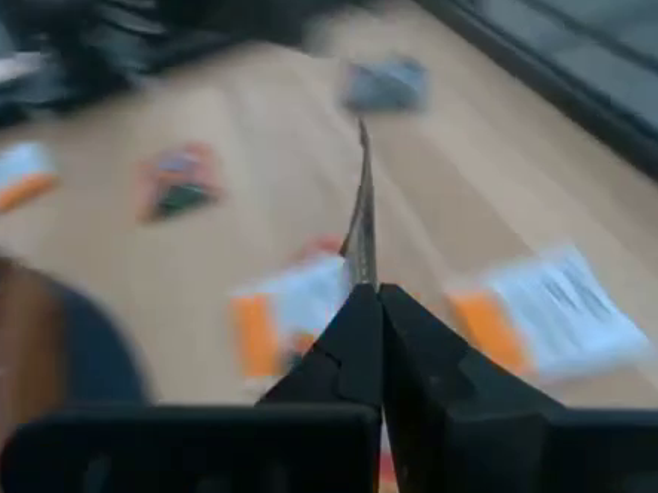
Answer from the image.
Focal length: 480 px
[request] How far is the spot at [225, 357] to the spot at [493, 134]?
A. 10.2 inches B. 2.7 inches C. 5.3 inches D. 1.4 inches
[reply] A.
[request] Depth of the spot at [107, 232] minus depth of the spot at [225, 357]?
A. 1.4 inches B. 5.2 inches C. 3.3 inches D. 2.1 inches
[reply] C.
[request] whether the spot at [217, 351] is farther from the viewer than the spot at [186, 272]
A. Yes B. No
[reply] B.
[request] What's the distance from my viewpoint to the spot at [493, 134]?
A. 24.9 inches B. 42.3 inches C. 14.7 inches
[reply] C.
